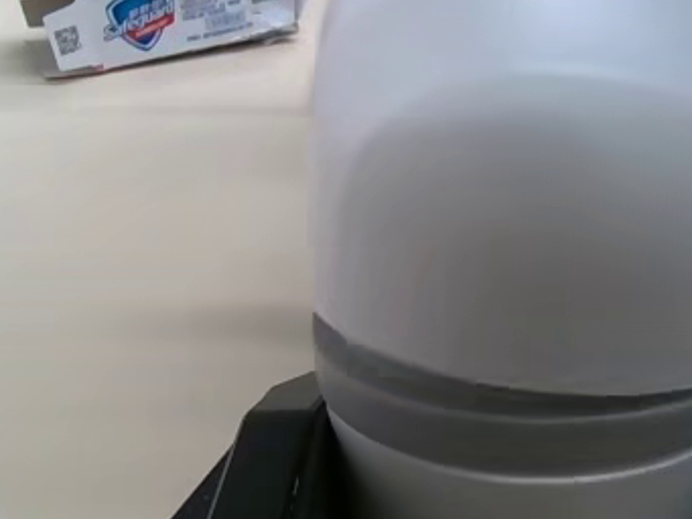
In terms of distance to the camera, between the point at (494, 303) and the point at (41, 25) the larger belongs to the point at (41, 25).
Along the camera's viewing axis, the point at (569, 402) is 0.061 m out.
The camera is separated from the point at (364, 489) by 0.074 m.
